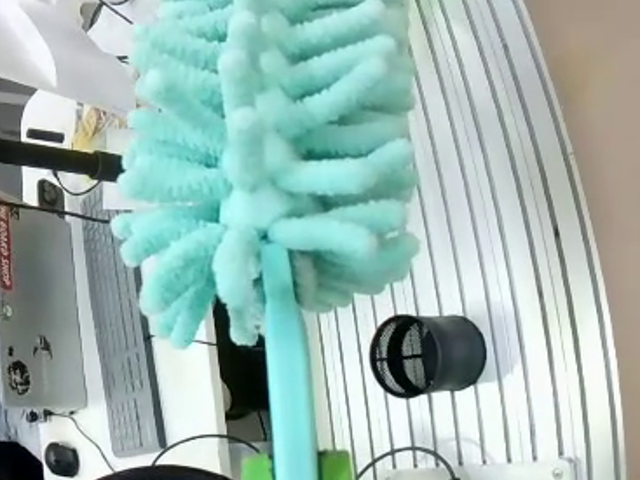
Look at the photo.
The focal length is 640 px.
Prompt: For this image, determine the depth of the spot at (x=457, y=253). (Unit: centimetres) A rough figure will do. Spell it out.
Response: Sixty-six centimetres

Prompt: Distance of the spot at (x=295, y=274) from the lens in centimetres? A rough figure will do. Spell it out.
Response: Fifteen centimetres

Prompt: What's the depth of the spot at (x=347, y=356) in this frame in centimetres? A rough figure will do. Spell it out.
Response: Seventy-one centimetres

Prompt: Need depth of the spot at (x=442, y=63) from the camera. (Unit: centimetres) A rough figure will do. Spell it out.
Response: Seventy-one centimetres

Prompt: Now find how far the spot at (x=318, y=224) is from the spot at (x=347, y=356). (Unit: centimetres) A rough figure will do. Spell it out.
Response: Fifty-eight centimetres

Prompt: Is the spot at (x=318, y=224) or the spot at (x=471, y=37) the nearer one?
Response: The spot at (x=318, y=224)

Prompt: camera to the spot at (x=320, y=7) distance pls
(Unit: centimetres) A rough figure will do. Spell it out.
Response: Sixteen centimetres

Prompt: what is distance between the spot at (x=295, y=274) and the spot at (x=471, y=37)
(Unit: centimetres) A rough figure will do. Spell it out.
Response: Sixty-one centimetres

